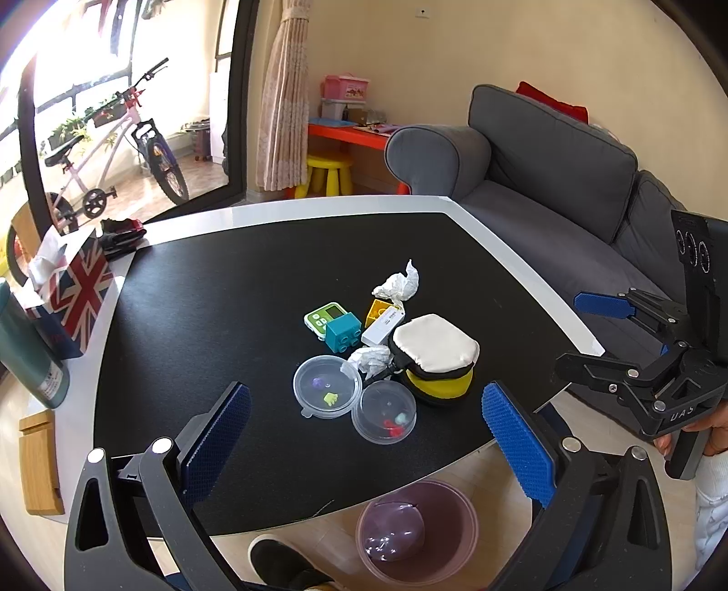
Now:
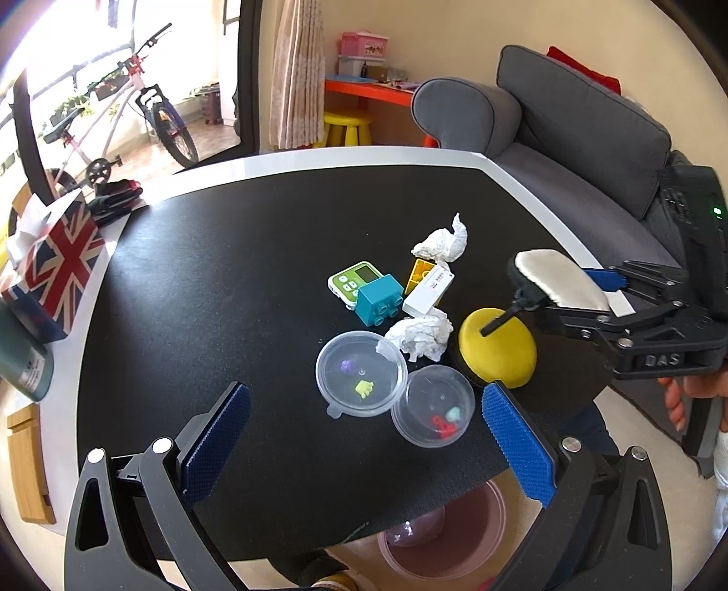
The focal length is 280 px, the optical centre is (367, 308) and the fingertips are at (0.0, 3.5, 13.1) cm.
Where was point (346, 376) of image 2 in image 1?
[317, 389]
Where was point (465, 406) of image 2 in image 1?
[410, 412]
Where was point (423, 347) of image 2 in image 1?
[375, 369]
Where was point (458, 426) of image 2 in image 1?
[404, 427]
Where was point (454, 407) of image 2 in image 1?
[401, 412]
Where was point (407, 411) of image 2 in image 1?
[362, 415]
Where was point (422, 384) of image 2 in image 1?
[373, 394]
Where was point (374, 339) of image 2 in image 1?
[338, 362]
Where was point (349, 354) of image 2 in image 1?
[319, 373]
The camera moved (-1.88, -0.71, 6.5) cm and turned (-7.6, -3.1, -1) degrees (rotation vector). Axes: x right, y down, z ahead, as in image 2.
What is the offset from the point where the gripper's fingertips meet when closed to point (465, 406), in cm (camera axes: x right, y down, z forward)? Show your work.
Same point in image 1: (410, 412)
Lens distortion: too large to triangulate
Depth ≈ 17.7 cm
Right of the camera ≈ 6.8 cm
Down from the camera ≈ 6.7 cm
From the fingertips = (right, down, depth) − fingertips = (6.8, 6.7, 17.7) − (0.0, 3.5, 13.1) = (6.8, 3.2, 4.6) cm
Between the fingers? no
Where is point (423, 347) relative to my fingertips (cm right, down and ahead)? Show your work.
Same point in image 1: (375, 369)
Lens distortion: small
Without the rotation = (375, 369) rotated by (7.6, 3.1, 1) degrees = (389, 331)
Disparity in x = 389 − 423 = -34 px
Pixels from centre = 389 − 367 = 22 px
Depth = (focal length × move right − pixels from centre × move ahead) / disparity = (280 × (-1.88) − 22 × 6.5) / (-34) = (-526.4 − 143) / (-34) = -669.4 / (-34) = 19.7 cm
Right of the camera ≈ 4.1 cm
Down from the camera ≈ 2.7 cm
From the fingertips = (right, down, depth) − fingertips = (4.1, 2.7, 19.7) − (0.0, 3.5, 13.1) = (4.1, -0.8, 6.6) cm
Between the fingers? no
